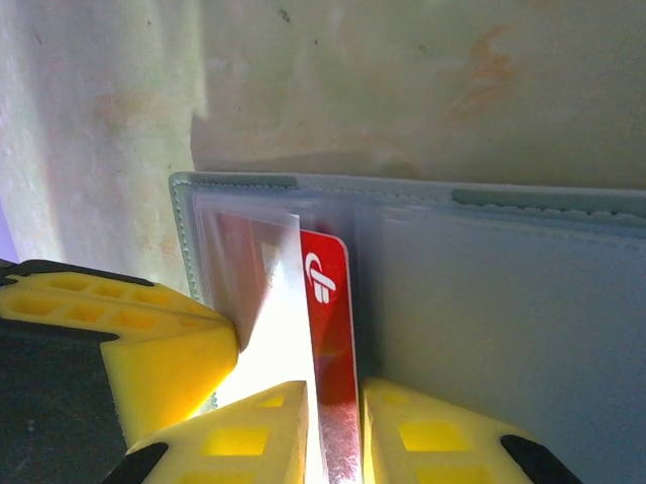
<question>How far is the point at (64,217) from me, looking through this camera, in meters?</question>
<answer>0.274</answer>
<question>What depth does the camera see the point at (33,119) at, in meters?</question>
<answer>0.259</answer>
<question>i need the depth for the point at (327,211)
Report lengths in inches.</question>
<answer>3.7</answer>
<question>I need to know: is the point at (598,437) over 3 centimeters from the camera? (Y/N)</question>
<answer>Y.</answer>
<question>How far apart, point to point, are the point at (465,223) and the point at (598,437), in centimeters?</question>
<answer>4.2</answer>
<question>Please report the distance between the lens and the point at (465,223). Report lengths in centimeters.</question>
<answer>7.3</answer>
